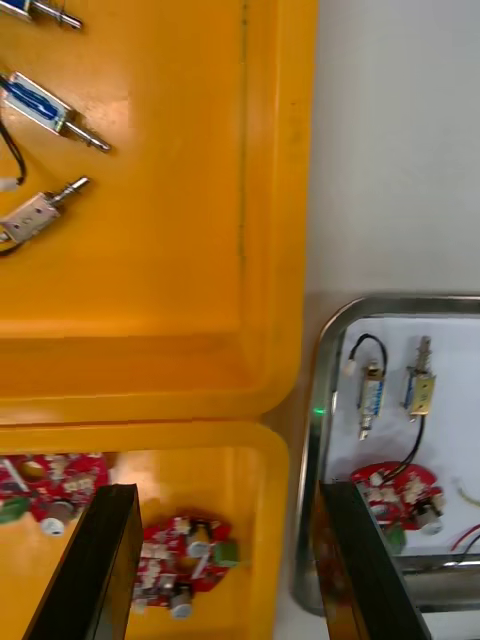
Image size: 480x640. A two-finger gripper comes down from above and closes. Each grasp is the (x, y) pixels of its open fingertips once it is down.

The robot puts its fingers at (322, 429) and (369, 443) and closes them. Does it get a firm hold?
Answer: No

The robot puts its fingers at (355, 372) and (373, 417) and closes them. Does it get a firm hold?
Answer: No

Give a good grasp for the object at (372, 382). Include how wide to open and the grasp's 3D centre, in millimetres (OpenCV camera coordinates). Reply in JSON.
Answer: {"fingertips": [[339, 398], [387, 401]], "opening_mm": 35, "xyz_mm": [92, 62, 271]}

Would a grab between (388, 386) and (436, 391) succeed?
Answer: Yes

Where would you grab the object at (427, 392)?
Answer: [[390, 377], [439, 381]]

